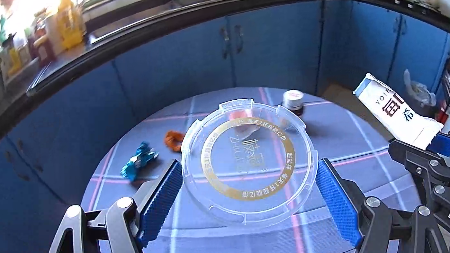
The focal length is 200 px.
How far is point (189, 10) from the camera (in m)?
0.504
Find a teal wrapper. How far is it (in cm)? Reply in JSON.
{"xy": [139, 160], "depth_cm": 28.8}
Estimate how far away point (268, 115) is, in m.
0.134
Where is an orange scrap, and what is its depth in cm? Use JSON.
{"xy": [173, 139], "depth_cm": 34.0}
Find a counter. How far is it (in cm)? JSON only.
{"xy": [185, 12], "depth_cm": 47.9}
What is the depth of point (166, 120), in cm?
40.2
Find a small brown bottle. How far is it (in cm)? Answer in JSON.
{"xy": [293, 102], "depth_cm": 32.2}
